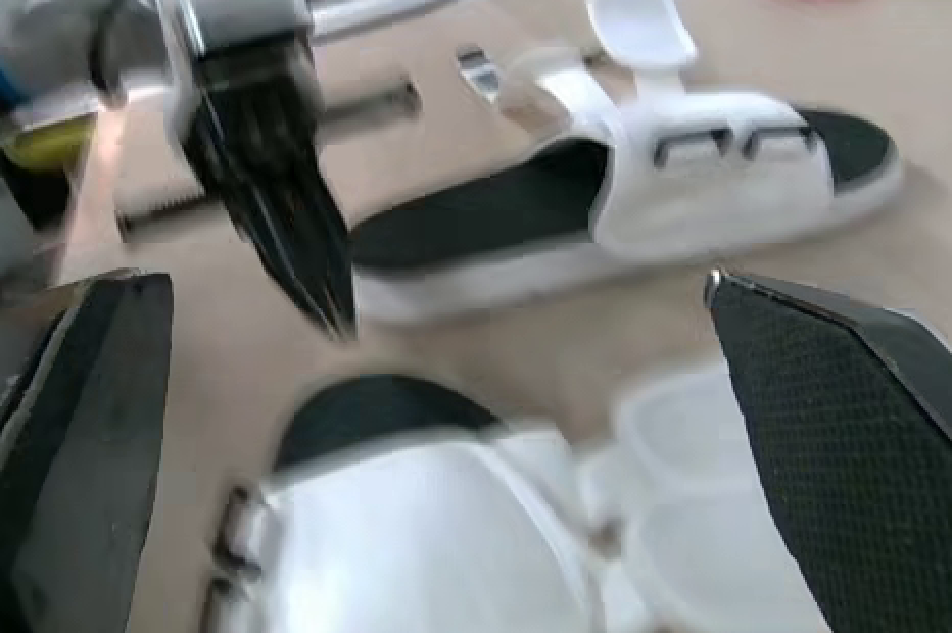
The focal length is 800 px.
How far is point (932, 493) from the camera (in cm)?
6.3
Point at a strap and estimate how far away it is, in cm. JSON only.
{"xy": [720, 170], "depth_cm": 32.8}
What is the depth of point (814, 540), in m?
0.08
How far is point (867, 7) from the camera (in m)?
0.52
